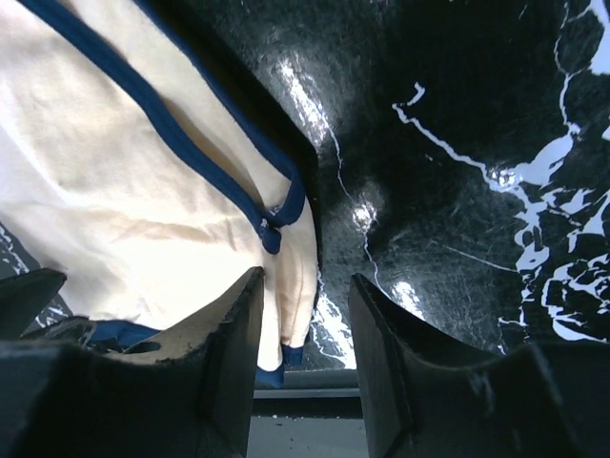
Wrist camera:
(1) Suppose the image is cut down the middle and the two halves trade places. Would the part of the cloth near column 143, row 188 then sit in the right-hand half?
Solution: yes
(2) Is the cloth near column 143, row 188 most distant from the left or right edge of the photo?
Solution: right
